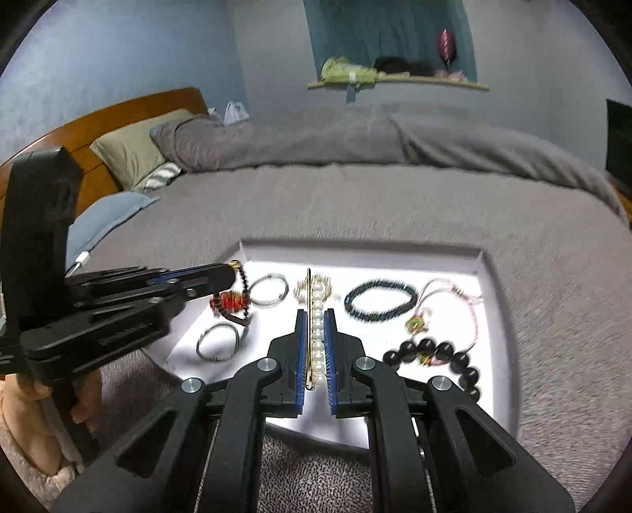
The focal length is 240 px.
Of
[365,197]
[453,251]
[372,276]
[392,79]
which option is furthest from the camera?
[392,79]

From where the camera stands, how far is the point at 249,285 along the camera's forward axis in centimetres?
27.7

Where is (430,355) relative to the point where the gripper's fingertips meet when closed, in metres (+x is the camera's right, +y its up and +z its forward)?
(0.086, -0.035, 0.025)

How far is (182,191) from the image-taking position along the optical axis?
736mm

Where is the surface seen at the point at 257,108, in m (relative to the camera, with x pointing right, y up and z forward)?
(-0.549, 1.504, 2.049)

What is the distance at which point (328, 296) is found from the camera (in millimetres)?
234

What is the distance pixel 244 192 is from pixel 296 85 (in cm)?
191.0

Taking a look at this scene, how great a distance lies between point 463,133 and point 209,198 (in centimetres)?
69.0

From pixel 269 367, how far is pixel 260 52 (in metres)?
2.619

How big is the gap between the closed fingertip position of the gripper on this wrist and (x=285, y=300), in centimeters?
12.1

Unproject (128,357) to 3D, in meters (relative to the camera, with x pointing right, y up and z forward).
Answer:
(-0.209, -0.112, 0.201)

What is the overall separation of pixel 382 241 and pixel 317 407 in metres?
0.166

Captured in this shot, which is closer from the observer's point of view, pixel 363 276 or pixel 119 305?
pixel 119 305

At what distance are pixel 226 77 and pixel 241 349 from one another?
2.370 m

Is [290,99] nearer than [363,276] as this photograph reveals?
No

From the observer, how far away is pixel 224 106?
1.715 metres

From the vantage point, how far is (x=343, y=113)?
95.4cm

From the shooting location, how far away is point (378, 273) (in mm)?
248

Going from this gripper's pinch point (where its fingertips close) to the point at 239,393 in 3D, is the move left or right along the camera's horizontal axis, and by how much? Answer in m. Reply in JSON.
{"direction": "left", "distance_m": 0.023}

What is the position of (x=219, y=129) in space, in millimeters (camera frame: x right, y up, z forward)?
(-466, 646, 1027)

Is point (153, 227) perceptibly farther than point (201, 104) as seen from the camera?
No

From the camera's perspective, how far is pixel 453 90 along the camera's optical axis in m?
1.417

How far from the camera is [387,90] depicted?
5.374ft

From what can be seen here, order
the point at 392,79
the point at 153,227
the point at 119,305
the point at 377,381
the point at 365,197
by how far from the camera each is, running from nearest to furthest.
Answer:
1. the point at 377,381
2. the point at 119,305
3. the point at 365,197
4. the point at 153,227
5. the point at 392,79

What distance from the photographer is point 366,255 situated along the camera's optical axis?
25.2 cm

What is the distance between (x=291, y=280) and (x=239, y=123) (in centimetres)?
124.8

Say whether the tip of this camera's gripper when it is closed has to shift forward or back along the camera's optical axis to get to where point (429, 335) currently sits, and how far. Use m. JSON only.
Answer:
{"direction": "forward", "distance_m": 0.045}
